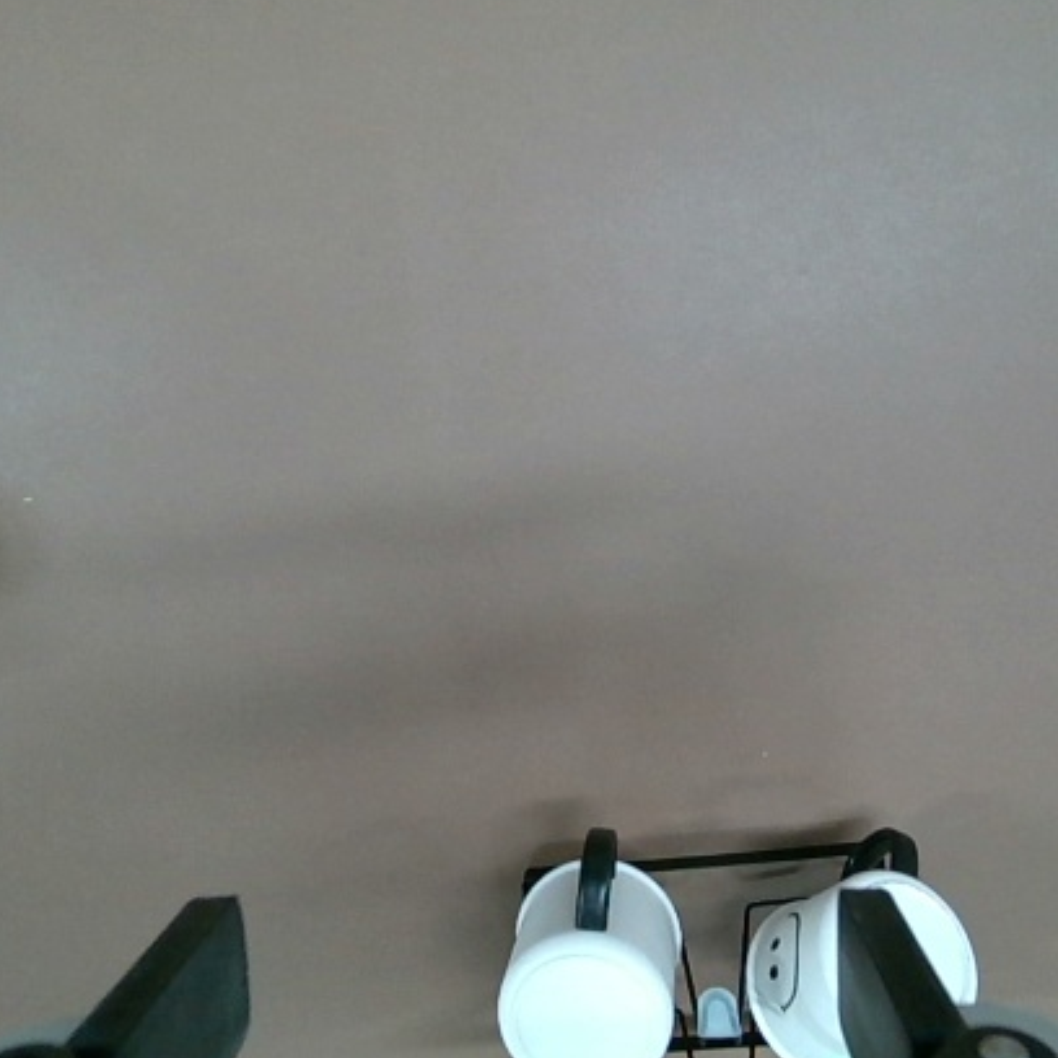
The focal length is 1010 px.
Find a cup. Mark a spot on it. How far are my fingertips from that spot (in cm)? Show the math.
Where the fingertips would meet: pixel (544, 908), depth ~ 16.4 cm
Cup: pixel (595, 952), depth ~ 49.3 cm
Ahead = object depth - fingertip depth = 49.3 - 16.4 = 32.9 cm
Right of the fingertips ~ 0.3 cm
Down from the fingertips ~ 14.2 cm
Total distance = sqrt(ahead**2 + right**2 + down**2) = sqrt(32.9**2 + 0.3**2 + 14.2**2) = 35.8 cm
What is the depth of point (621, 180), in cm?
55.5
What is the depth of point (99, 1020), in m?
0.116
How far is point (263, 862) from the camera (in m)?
0.650
